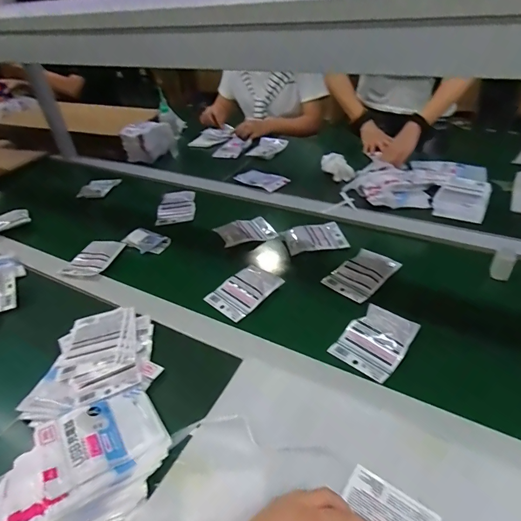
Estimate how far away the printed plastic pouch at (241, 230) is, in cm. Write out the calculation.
Endpoints: (212, 230), (278, 235)
Physical size ≈ 15.5 cm
Size in the image = √((278 − 212)² + (235 − 230)²) = 66 px
Focal length ≈ 370 px
Depth = focal length × physical size ÷ size in the image = 370 × 15.5 ÷ 66 = 86.9 cm
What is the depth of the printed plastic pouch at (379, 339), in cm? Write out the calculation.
Endpoints: (391, 312), (357, 370)
Physical size ≈ 10.9 cm
Size in the image = √((391 − 357)² + (370 − 312)²) = 67 px
Depth = focal length × physical size ÷ size in the image = 370 × 10.9 ÷ 67 = 60.2 cm
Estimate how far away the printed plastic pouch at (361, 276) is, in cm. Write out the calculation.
Endpoints: (320, 282), (401, 265)
Physical size ≈ 16.3 cm
Size in the image = √((401 − 320)² + (282 − 265)²) = 83 px
Depth = focal length × physical size ÷ size in the image = 370 × 16.3 ÷ 83 = 72.7 cm
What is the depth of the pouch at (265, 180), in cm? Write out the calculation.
Endpoints: (237, 174), (284, 186)
Physical size ≈ 13.8 cm
Size in the image = √((284 − 237)² + (186 − 174)²) = 49 px
Depth = focal length × physical size ÷ size in the image = 370 × 13.8 ÷ 49 = 104.2 cm
